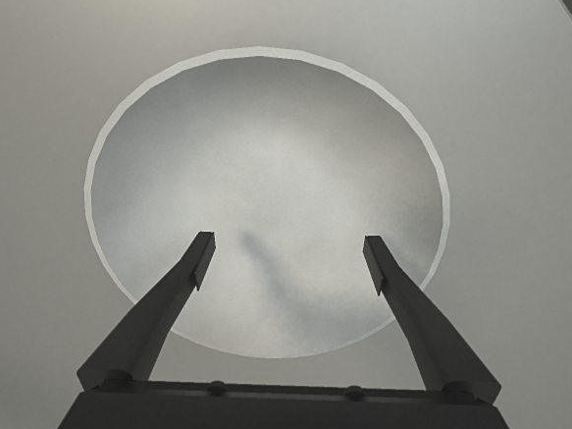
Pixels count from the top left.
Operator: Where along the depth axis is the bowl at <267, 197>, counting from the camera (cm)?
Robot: Approx. 17 centimeters.
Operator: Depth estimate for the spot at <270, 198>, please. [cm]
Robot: Approx. 17 centimeters.
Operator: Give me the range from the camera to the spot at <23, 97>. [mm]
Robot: Approx. 154 millimeters.
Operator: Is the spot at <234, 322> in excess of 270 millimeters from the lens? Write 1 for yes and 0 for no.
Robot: 0
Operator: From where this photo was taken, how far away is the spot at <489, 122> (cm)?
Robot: Approx. 15 centimeters.
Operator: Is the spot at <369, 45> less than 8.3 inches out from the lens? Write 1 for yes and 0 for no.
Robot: 1
